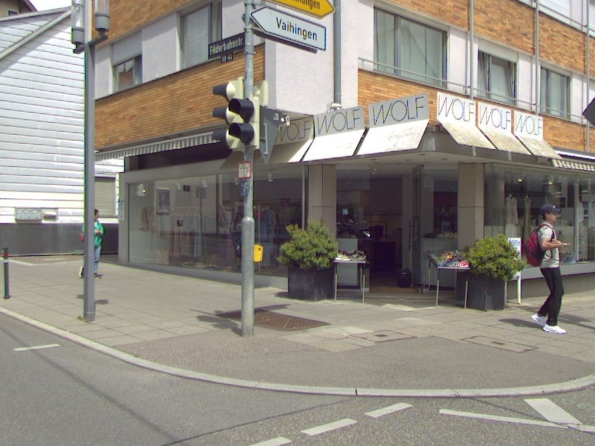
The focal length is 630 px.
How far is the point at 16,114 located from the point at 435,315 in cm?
1576

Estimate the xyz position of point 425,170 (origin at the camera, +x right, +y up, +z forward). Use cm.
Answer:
(286, 113, 1417)

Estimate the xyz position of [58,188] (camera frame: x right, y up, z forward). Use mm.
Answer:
(-8052, 1134, 20705)

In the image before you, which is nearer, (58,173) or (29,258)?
(29,258)

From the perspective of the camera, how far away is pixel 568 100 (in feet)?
64.2

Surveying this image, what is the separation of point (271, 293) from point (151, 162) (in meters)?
7.01

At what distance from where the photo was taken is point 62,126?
20.8 meters

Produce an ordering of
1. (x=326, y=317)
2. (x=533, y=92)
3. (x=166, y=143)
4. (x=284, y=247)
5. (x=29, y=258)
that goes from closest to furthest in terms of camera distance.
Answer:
(x=326, y=317)
(x=284, y=247)
(x=166, y=143)
(x=533, y=92)
(x=29, y=258)

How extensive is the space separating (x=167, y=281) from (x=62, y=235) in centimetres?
924

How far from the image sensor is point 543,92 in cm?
1803

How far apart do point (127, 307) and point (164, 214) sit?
27.4ft

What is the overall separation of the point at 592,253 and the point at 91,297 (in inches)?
489

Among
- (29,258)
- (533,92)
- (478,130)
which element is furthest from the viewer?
(29,258)

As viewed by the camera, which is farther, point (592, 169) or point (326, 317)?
point (592, 169)

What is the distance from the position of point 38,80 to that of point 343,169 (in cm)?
1197

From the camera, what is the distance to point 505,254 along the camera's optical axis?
10.9 m

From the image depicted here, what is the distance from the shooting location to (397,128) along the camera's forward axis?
10166 millimetres

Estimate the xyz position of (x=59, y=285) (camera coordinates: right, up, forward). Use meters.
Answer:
(-4.86, -1.24, 12.56)

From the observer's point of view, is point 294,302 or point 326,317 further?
point 294,302

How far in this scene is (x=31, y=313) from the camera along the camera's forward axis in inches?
370

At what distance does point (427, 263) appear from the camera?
43.6 feet

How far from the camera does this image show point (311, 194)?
39.7 feet

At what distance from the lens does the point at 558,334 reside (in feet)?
28.9
